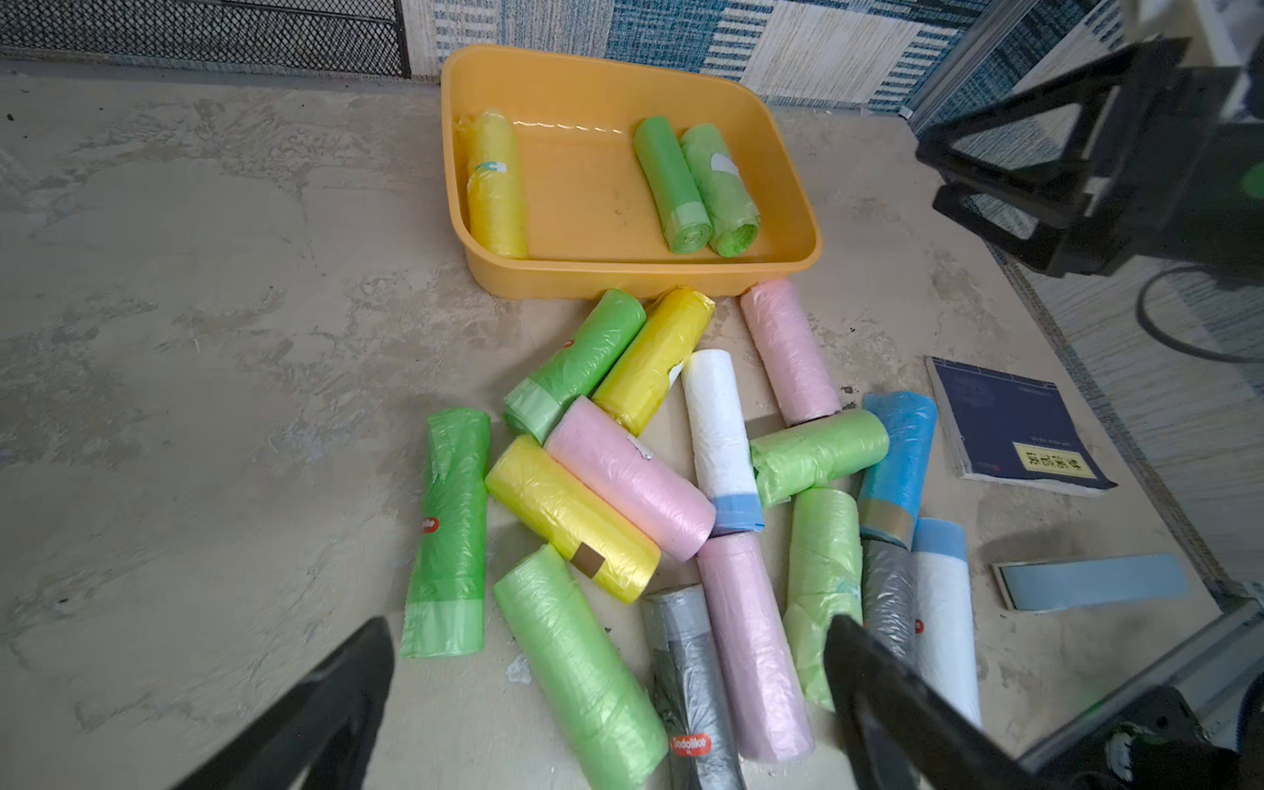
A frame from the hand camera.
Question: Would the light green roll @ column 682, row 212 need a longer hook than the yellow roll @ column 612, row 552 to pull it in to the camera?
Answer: Yes.

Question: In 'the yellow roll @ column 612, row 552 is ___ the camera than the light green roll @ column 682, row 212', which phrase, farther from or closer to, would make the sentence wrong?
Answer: Farther from.

